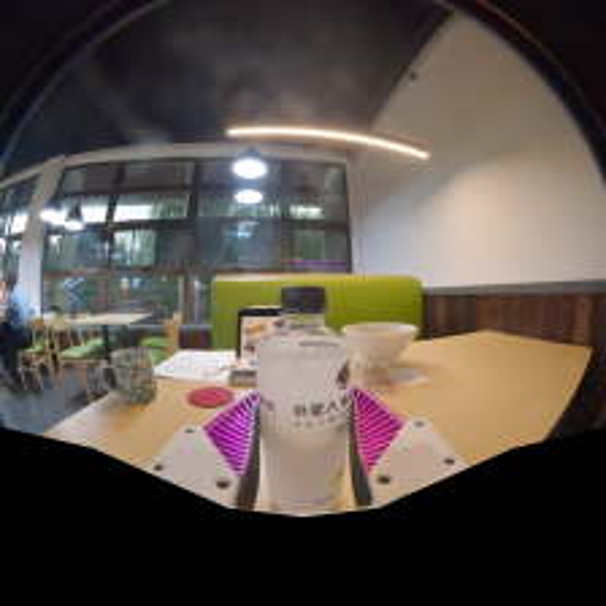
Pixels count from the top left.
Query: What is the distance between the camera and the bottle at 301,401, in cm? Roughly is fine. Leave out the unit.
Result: 10
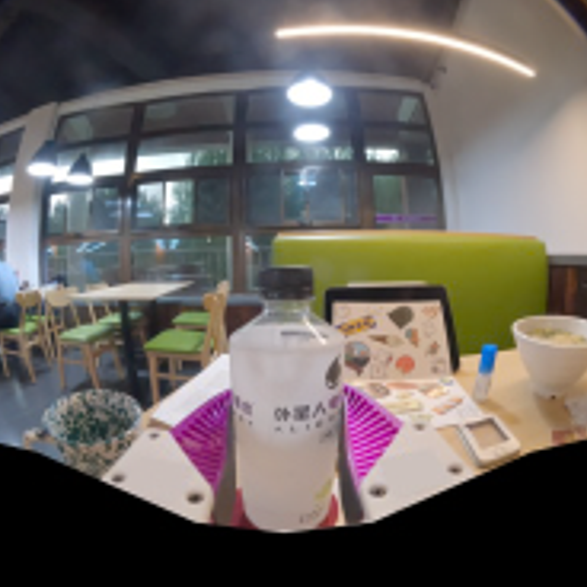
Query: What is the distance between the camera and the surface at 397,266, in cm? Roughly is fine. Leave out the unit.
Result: 126
